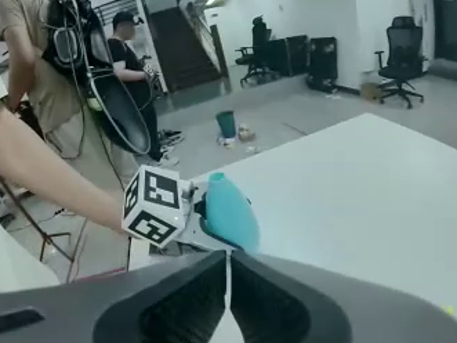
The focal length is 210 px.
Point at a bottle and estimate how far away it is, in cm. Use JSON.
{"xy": [232, 212], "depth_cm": 29.9}
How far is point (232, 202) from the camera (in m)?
0.302
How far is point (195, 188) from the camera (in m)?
0.339
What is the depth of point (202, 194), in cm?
33.8
